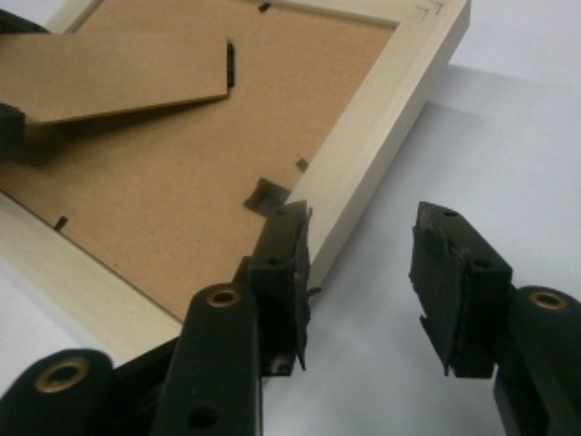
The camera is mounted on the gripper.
the spot at x=284, y=302 vs the spot at x=489, y=164, which is further away
Answer:
spot at x=489, y=164
Say the depth of the small black turn clip located at x=267, y=195. In metres, please. Just the number.
Answer:
0.158
How far away does the spot at x=106, y=211 sit from the point where this was shot? In metres, please. Just the number.
Answer:
0.181
If you measured straight from the small black turn clip located at x=267, y=195 to the spot at x=489, y=164 with a ruler, what would you get? In metres, please. Just the number.
Answer:
0.106
closest to cam between the spot at x=322, y=404 and the spot at x=33, y=302?
Answer:
spot at x=322, y=404
Is it the case that the spot at x=411, y=413 lies farther from the camera than the spot at x=405, y=293? True or false?
Answer:
False.
Kindly provide the distance between the spot at x=284, y=302 and the spot at x=411, y=413. In metres, please. Just the number.
Answer:
0.086
